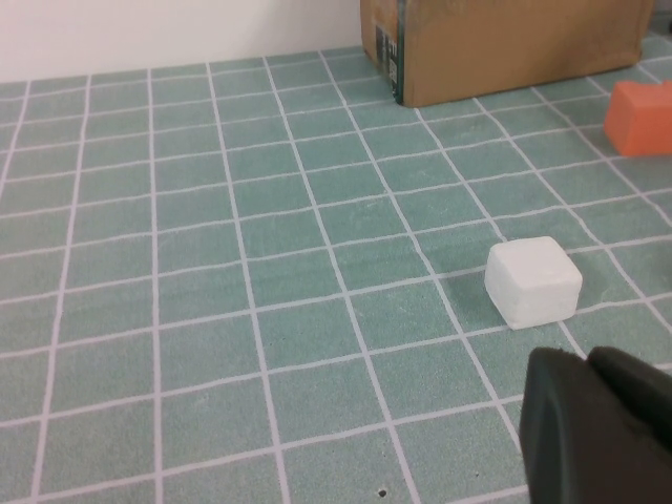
> To grasp the white block at (x=532, y=280), what opening width is needed? Report lengths in mm. A rough figure will do.
~46 millimeters
> what is distance between the box at (x=442, y=49) and the orange block at (x=637, y=125)
Report lengths in mm. A rough figure will do.
~143 millimeters
> How far is the orange block at (x=637, y=125) from me, looking through this camera? Report lengths in mm. A rough figure will do.
~414 millimeters
